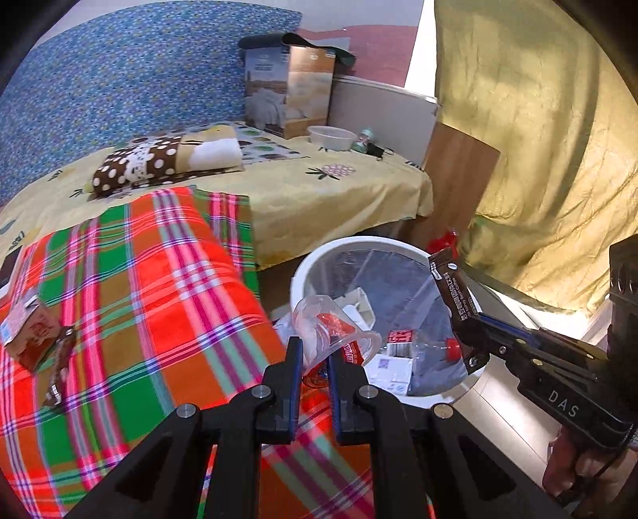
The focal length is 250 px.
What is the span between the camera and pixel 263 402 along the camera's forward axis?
67 millimetres

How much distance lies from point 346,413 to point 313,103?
1321mm

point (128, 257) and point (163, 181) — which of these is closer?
point (128, 257)

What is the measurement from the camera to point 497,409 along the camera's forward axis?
668 mm

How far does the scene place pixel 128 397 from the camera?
135mm

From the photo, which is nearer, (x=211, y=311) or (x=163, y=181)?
(x=211, y=311)

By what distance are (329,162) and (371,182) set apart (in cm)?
18.9

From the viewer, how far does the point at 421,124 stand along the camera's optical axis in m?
0.83

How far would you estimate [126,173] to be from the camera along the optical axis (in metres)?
0.48

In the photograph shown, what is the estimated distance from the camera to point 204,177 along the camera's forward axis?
0.60 meters

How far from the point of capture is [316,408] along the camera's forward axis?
0.16m

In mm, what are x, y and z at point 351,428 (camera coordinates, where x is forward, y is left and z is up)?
(61, -10, -42)

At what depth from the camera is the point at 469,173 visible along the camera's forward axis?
77.5 cm

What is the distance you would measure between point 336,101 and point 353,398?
56.57 inches

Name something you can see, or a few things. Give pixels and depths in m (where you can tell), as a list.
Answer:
- small carton [30, 333]
- white trash bin [339, 250]: 0.322 m
- clear plastic cup [327, 327]
- plaid blanket [132, 288]: 0.205 m

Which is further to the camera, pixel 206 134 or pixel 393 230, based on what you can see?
pixel 393 230

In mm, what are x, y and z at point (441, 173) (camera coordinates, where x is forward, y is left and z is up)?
(870, -523, 451)

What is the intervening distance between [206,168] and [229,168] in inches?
2.88
